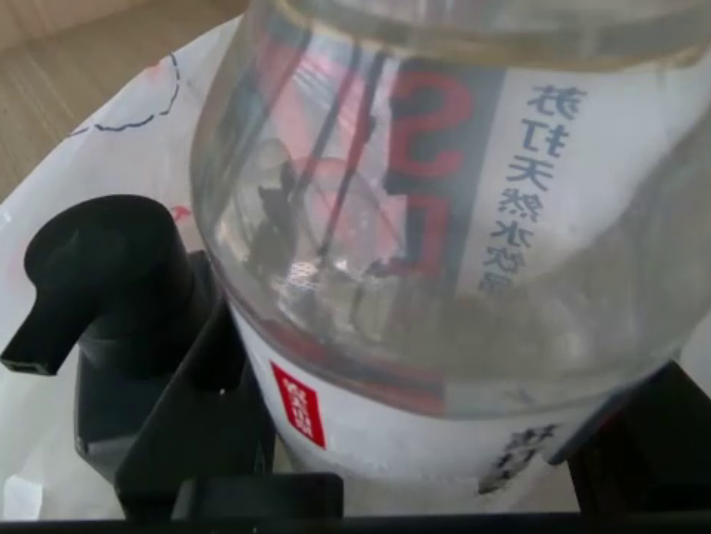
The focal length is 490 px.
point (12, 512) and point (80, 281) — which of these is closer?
point (80, 281)

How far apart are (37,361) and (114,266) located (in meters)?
0.023

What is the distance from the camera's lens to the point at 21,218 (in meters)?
0.156

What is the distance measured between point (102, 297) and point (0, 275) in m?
0.076

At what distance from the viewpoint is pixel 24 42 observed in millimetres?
483

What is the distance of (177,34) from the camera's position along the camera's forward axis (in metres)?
0.500

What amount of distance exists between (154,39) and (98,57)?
5.9 cm

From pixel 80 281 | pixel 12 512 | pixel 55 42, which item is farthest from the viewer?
pixel 55 42

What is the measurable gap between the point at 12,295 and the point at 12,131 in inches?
12.86

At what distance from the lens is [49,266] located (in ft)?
0.325

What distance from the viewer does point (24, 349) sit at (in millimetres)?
86

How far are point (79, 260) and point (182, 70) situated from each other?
0.143 m

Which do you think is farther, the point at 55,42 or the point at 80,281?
the point at 55,42

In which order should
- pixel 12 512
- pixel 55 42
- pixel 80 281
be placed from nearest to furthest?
pixel 80 281 → pixel 12 512 → pixel 55 42

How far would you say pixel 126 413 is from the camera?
4.31 inches

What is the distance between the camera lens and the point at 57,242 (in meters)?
0.103

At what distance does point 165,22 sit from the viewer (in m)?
0.523

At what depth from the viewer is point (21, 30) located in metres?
0.476

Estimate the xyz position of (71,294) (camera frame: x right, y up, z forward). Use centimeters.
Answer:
(-5.6, -0.5, 9.5)

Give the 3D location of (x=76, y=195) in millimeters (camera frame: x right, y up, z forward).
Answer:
(-99, 26, 169)

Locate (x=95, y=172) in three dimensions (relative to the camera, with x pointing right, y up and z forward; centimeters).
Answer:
(-9.6, 3.5, 17.5)

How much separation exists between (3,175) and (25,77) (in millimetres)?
160
